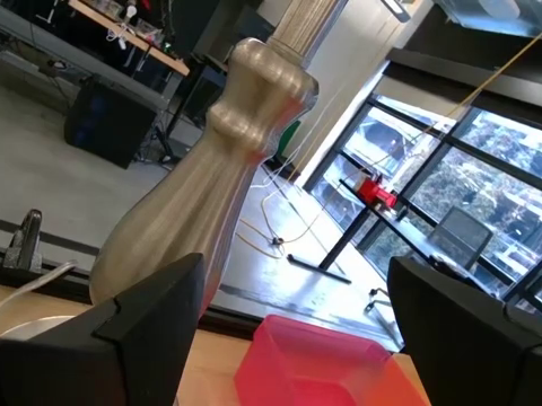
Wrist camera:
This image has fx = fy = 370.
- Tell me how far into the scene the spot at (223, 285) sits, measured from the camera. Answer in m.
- 2.09 metres
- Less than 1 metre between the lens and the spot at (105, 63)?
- no
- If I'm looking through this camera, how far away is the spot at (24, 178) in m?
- 1.81 metres
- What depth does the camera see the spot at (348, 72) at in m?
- 4.79 metres
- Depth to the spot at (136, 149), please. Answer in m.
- 2.56 metres
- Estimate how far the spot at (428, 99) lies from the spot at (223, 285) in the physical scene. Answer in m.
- 3.58 metres
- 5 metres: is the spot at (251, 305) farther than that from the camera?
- no
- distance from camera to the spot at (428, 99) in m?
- 4.39 metres
